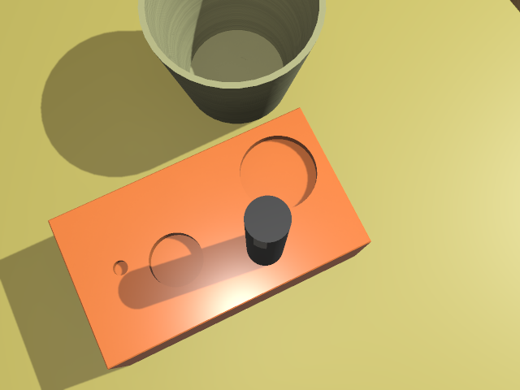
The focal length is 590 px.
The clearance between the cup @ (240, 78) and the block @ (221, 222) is 1.1 centimetres.
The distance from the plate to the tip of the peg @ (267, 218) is 6.4 centimetres.
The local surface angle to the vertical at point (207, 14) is 10 degrees.
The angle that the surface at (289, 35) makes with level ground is 80 degrees.
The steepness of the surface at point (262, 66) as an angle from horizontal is 0 degrees.
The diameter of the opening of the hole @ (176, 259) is 2.5 centimetres.
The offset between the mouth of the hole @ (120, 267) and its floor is 0.4 centimetres.
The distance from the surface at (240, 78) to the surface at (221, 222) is 10.3 centimetres.
